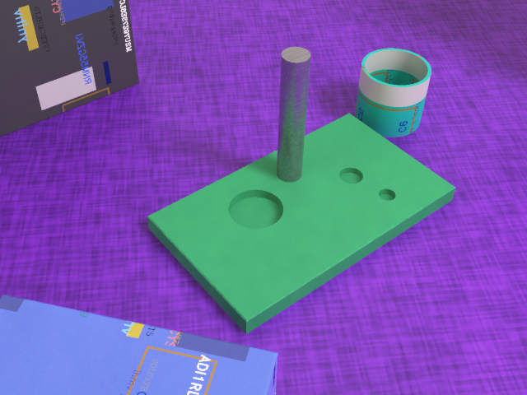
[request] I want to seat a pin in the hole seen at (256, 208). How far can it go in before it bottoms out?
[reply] 0.5 cm.
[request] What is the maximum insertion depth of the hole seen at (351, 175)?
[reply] 0.3 cm.
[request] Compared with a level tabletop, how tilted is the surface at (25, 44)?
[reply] 90°.
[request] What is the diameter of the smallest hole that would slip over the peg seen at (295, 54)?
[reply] 1.2 cm.
